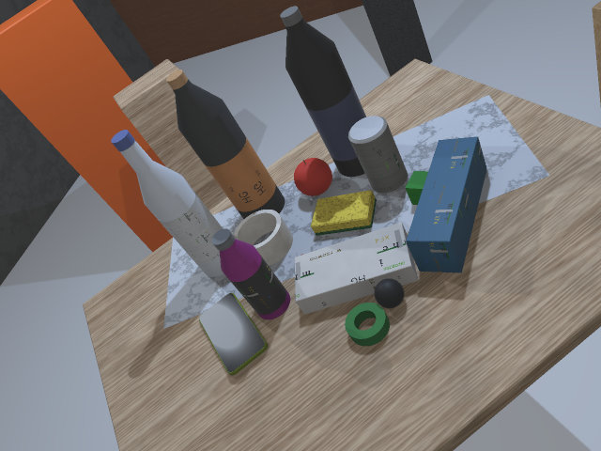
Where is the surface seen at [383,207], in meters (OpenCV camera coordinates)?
(0.140, -0.031, 0.925)

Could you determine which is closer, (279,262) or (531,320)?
(531,320)

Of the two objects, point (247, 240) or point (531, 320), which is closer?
point (531, 320)

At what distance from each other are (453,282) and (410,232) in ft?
0.297

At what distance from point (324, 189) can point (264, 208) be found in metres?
0.115

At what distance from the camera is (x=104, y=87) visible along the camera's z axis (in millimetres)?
2187

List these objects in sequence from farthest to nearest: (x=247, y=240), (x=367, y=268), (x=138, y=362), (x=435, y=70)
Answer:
(x=435, y=70) → (x=247, y=240) → (x=138, y=362) → (x=367, y=268)

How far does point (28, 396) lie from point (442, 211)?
2.342 m

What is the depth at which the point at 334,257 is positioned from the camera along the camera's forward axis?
0.842 metres

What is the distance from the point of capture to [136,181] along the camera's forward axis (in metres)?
2.429

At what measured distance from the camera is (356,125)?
35.47 inches

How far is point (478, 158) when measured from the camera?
83.9cm

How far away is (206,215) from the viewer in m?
0.926

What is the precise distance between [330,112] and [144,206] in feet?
5.774

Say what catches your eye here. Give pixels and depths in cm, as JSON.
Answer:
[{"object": "sponge", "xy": [344, 213], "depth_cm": 91.7}, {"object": "bottle", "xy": [251, 275], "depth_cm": 79.5}]

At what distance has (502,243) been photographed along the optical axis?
2.532ft

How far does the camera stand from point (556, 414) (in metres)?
1.480

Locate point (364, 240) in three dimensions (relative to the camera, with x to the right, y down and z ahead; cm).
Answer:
(9.8, 2.2, 84.0)
